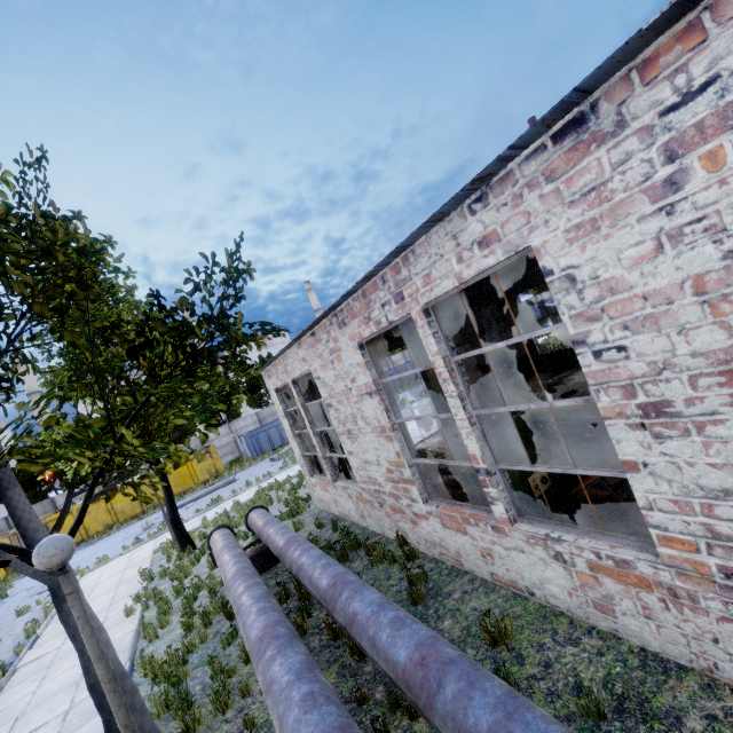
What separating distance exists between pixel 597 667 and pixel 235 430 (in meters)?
37.0

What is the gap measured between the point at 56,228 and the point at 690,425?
23.9ft

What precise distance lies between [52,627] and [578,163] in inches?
691

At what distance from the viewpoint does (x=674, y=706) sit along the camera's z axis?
3.25 metres

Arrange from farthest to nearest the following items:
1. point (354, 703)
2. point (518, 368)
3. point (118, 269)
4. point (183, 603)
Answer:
1. point (518, 368)
2. point (183, 603)
3. point (118, 269)
4. point (354, 703)

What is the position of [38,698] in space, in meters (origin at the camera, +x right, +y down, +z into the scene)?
(-6.94, 7.01, 7.75)

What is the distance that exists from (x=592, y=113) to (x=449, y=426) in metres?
13.7

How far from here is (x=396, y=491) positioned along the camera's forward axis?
7.29 meters

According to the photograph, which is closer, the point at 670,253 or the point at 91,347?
the point at 670,253

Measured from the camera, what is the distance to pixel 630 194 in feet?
8.63

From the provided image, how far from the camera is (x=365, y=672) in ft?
16.3

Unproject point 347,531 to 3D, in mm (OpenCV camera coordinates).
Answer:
(-477, 4177, 9250)

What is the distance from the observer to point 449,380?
489 cm

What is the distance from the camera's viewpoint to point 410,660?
3.27 m

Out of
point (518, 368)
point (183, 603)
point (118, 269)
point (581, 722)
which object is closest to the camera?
point (581, 722)

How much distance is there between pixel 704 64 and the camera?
2.14 meters

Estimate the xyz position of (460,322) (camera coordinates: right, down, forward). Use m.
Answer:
(2.19, -1.02, 8.49)

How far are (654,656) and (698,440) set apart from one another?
2.56 metres

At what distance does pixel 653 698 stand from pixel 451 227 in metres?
4.92

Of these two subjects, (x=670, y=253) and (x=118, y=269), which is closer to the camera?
(x=670, y=253)

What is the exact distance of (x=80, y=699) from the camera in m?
7.07

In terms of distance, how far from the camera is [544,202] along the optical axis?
3.13 m
